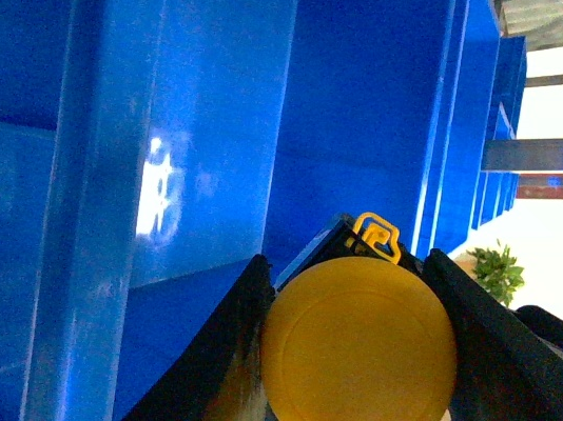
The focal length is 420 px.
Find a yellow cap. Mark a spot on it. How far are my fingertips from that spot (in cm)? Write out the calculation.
Where the fingertips would meet: at (337, 263), depth ≈ 10.2 cm
Yellow cap: at (361, 341), depth ≈ 7.5 cm
Ahead = object depth - fingertip depth = 7.5 - 10.2 = -2.7 cm
Right of the fingertips ≈ 0.2 cm
Down from the fingertips ≈ 0.9 cm
Distance = sqrt(ahead^2 + right^2 + down^2) = sqrt((-2.7)^2 + 0.2^2 + 0.9^2) = 2.9 cm
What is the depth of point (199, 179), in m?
0.399
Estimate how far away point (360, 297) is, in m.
0.077
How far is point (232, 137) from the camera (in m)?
0.429
